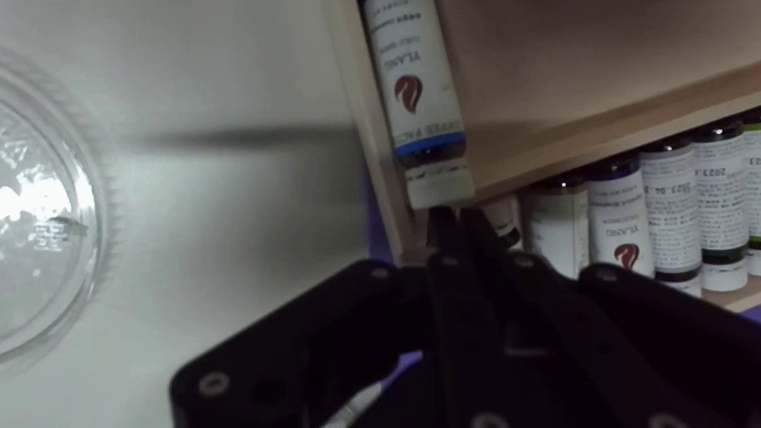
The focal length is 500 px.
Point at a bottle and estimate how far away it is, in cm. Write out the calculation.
Location: (403, 27)
Edges: (382, 94), (451, 78)
Apparent size = √((451 - 382)² + (94 - 78)²) = 71 px
Real size ≈ 2.4 cm
Depth = focal length × real size / apparent size = 500 × 2.4 / 71 = 16.9 cm
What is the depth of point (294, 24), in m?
0.184
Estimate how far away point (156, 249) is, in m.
0.192
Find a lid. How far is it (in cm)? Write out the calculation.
Location: (14, 214)
Edges: (16, 55), (16, 359)
Apparent size = 359 - 55 = 304 px
Real size ≈ 11.2 cm
Depth = focal length × real size / apparent size = 500 × 11.2 / 304 = 18.4 cm
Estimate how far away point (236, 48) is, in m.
0.182
